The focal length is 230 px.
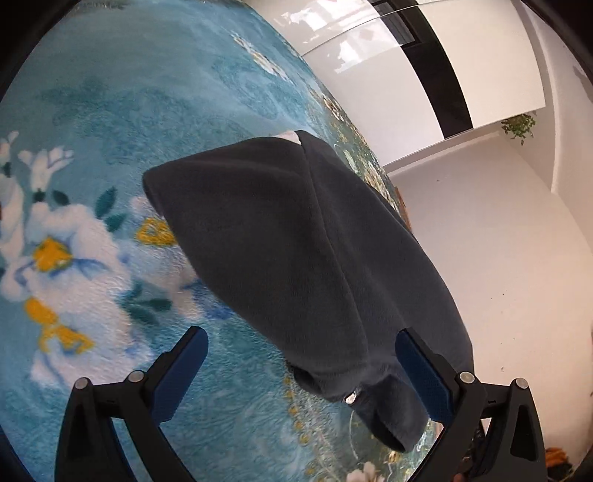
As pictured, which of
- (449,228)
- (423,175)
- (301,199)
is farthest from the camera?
(423,175)

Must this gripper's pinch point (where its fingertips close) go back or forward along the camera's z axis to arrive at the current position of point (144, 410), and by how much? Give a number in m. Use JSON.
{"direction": "back", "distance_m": 0.087}

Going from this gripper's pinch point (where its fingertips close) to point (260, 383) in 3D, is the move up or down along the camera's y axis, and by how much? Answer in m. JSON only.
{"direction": "down", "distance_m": 0.060}

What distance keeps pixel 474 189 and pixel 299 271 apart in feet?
9.592

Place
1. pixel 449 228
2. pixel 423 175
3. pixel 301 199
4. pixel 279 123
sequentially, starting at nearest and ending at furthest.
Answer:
1. pixel 301 199
2. pixel 279 123
3. pixel 449 228
4. pixel 423 175

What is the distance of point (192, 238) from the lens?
14.4 cm

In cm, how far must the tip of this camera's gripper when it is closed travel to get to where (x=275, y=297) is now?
3.5

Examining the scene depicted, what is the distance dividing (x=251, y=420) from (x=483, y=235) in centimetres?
259.0

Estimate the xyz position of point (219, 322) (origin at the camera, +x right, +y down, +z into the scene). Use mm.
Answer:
(-56, 44, 149)

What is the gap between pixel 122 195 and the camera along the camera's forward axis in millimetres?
114

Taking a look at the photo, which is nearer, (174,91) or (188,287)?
(188,287)

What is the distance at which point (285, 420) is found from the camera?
15.7cm

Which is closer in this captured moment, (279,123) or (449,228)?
(279,123)

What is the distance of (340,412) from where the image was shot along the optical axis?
8.46 inches

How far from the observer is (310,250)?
0.583ft

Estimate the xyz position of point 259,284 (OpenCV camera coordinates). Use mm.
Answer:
(-28, 17, 158)

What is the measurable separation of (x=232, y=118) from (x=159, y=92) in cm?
10.3

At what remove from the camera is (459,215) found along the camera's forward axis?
2.084m

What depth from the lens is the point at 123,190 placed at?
4.53 inches

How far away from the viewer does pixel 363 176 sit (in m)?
0.663

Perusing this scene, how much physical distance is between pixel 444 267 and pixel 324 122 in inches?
81.44

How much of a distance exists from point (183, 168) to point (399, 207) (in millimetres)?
1260

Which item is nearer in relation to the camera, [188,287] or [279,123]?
[188,287]

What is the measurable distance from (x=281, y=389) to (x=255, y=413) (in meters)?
0.033

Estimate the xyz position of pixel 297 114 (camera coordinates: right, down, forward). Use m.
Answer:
(-0.004, -0.306, 0.410)

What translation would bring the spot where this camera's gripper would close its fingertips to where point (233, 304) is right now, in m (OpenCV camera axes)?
(-0.045, -0.004, 0.020)

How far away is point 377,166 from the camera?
1.069 meters
